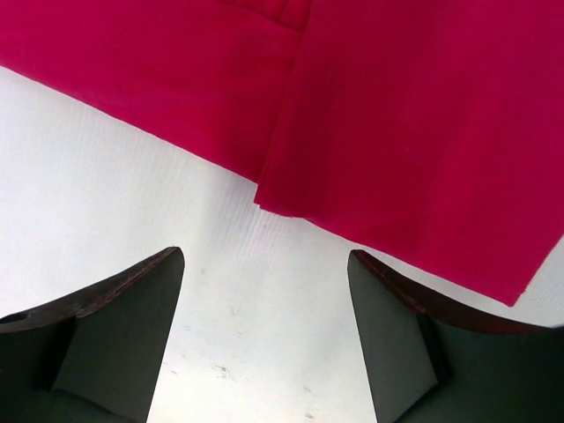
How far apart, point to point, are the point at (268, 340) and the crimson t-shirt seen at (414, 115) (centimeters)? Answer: Measured point to point, the point at (268, 340) and the crimson t-shirt seen at (414, 115) are 19.3 cm apart.
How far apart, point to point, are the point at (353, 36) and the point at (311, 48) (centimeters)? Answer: Measured point to point, the point at (353, 36) and the point at (311, 48) are 2.3 cm apart.
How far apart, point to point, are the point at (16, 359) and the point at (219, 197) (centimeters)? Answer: Measured point to point, the point at (16, 359) and the point at (219, 197) are 18.5 cm apart.
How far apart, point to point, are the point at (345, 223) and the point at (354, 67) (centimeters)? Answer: Measured point to point, the point at (345, 223) and the point at (354, 67) are 9.0 cm apart.
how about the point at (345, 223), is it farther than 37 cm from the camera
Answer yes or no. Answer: No.
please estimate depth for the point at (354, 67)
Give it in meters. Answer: From the viewpoint of this photo, the point at (354, 67) is 0.187 m away.
